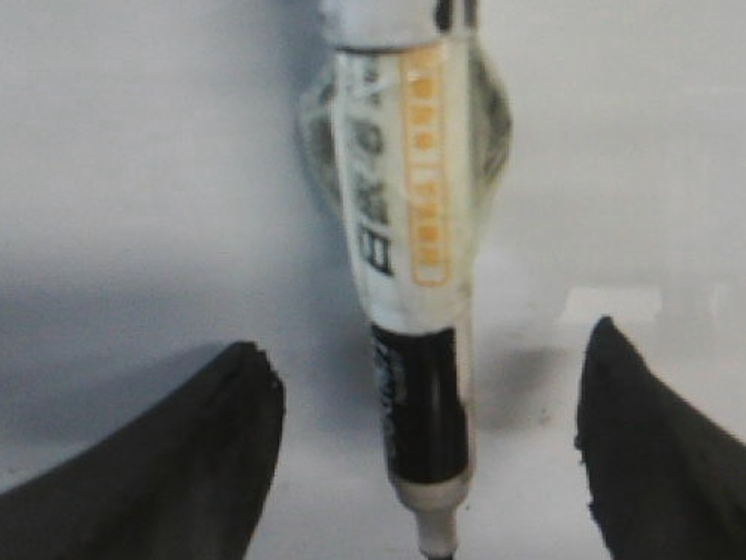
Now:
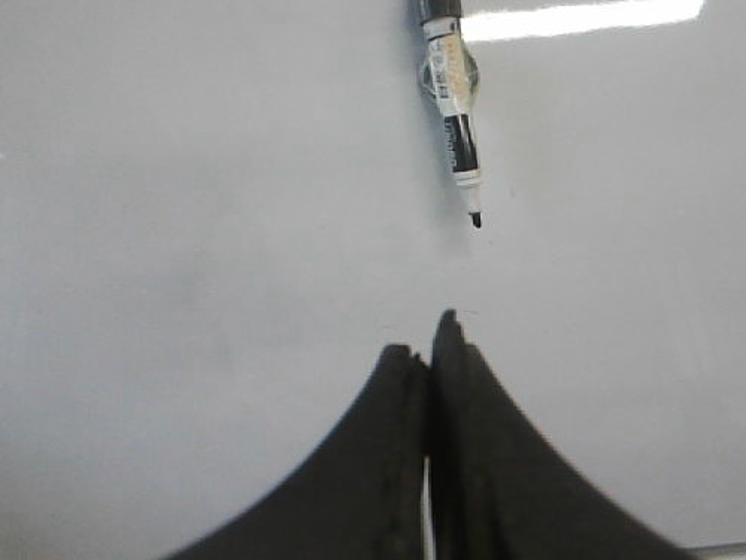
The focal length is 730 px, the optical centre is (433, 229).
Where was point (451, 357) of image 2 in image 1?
on the gripper
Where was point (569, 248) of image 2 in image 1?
hidden
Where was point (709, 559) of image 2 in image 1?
out of view
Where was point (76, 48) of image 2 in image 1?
out of view
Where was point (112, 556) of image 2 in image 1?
out of view
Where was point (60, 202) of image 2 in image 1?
out of view
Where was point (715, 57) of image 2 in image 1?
out of view
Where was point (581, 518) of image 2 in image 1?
on the gripper
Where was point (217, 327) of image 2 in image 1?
out of view
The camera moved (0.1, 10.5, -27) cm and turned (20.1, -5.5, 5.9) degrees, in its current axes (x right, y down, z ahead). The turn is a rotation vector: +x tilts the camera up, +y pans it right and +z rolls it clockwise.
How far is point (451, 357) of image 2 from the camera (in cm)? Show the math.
In image 1: it moves with the camera, so can't triangulate
Depth ~ 11.4 cm
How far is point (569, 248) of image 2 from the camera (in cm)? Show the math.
In image 1: hidden, so can't triangulate
Depth ~ 40.1 cm
